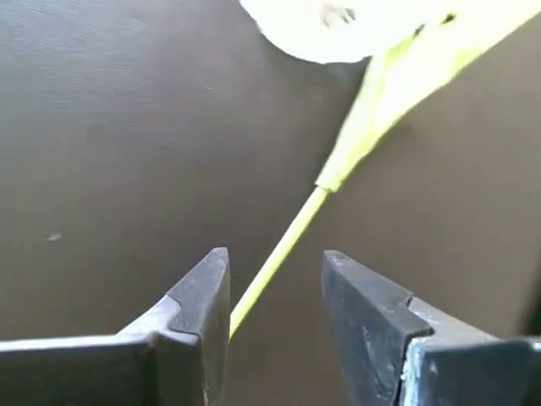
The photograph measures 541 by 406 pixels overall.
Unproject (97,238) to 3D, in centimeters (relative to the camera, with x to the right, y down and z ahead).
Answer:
(-6.7, 1.4, 14.0)

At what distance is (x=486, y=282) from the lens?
0.538 feet

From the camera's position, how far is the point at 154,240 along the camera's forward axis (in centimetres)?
14.3

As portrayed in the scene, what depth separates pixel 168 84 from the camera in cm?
14.6

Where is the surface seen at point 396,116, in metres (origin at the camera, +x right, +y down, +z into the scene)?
(0.047, -0.032, 0.138)

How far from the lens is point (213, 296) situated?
0.243 ft

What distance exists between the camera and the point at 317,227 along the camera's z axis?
15.3cm

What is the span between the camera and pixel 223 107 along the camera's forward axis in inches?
5.90

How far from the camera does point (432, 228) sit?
16.1 cm

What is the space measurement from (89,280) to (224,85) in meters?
0.094

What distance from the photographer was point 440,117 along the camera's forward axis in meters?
0.163

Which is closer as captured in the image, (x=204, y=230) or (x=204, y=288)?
(x=204, y=288)

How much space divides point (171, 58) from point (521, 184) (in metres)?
0.162

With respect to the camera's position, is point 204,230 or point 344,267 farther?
point 204,230

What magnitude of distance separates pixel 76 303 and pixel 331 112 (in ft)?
0.421

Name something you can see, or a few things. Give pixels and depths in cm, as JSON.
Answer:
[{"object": "thin green stem", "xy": [339, 169], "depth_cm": 14.8}]

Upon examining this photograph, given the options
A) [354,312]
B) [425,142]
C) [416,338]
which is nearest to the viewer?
[416,338]

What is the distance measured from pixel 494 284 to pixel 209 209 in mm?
129
